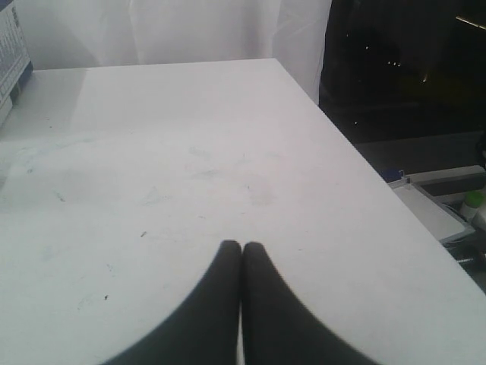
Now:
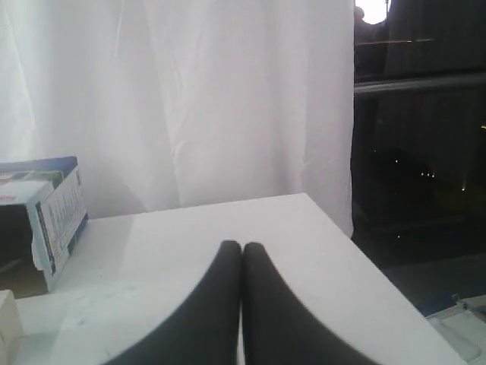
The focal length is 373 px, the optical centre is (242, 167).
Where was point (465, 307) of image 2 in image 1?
[408, 181]
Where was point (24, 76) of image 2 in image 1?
out of view
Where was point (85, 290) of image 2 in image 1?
[33, 140]
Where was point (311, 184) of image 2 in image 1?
[283, 50]
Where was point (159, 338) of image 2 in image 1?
on the gripper
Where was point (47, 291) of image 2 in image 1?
out of view
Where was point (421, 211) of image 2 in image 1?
[384, 93]
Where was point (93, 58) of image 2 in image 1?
out of view
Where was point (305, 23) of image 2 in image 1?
out of view
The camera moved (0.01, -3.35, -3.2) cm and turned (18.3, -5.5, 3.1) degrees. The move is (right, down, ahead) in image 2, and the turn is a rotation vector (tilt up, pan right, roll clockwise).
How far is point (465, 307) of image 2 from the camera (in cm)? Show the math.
Same point in image 1: (408, 181)
Lens distortion: small
With the camera's turn undone = (408, 181) rotated by (-18.3, 5.5, -3.1) degrees = (470, 299)
Parallax in y = 299 - 307 = -8 px, too small to triangulate
Depth by eye: about 135.9 cm
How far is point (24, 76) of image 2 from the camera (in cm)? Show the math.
Same point in image 1: out of view, so can't triangulate
Depth by eye: about 68.7 cm
